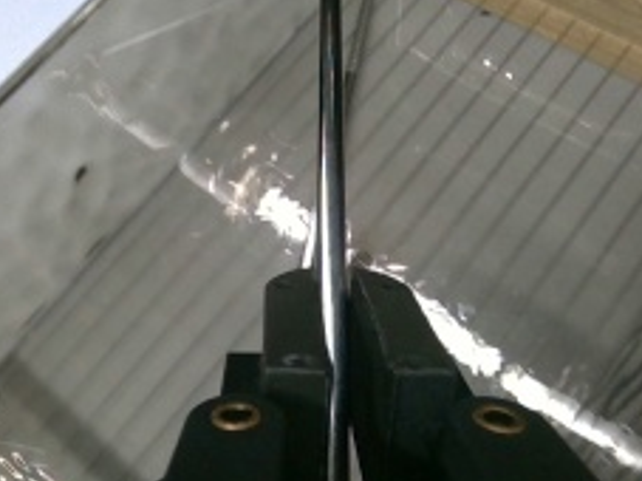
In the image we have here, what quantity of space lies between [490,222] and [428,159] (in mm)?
29

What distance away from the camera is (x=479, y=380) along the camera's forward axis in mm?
177

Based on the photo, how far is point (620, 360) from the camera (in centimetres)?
17.6

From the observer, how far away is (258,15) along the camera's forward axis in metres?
0.208

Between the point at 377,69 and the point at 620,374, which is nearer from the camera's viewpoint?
the point at 620,374

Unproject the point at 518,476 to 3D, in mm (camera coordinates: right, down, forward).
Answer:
(19, 23, 61)

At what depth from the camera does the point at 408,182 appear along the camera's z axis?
7.98 inches

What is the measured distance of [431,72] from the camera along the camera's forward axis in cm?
21.8

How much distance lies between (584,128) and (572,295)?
5.6 cm

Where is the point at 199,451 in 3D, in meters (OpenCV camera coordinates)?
(-0.013, 0.022, 0.063)

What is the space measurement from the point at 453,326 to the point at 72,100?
0.124 metres

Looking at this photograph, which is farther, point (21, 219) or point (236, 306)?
point (236, 306)

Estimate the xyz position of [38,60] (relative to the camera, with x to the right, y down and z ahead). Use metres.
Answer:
(-0.067, -0.043, 0.143)

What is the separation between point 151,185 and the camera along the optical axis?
8.15 inches

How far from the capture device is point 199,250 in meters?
0.199

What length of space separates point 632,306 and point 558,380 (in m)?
0.030

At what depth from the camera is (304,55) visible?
0.739ft

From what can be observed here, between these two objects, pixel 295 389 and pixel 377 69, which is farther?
pixel 377 69

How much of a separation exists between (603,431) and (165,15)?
16.5cm

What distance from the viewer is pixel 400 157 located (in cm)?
20.7

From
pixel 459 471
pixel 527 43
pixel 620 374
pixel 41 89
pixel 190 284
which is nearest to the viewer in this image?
pixel 459 471

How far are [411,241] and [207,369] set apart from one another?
7.4cm

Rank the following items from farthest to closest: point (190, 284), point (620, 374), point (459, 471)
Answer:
point (190, 284)
point (620, 374)
point (459, 471)
